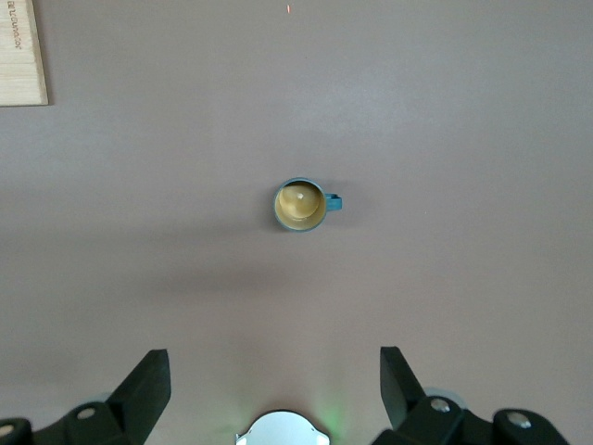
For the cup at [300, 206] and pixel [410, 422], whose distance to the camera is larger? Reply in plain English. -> Looks like the cup at [300, 206].
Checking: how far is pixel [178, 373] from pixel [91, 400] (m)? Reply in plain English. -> 0.194 m
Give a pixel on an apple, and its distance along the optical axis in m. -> The camera can't see the apple from here.
